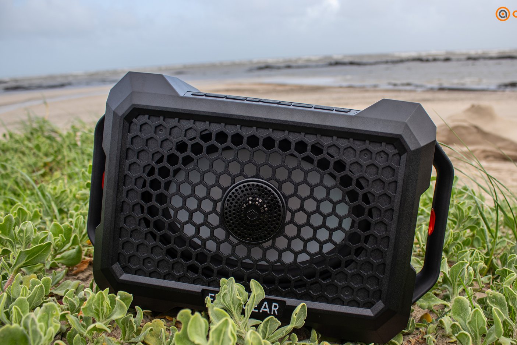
So how far is the speaker carry handle at (436, 224) from the rugged speaker housing at (264, 202)?
18.1 cm
how long is the thing, the speaker carry handle at (436, 224)
16.3 cm
Length of the rugged speaker housing at (264, 202)?
35.3 cm
Give me the depth of the rugged speaker housing at (264, 202).
46.4 cm
Camera distance of the speaker carry handle at (436, 224)?
49.8 cm
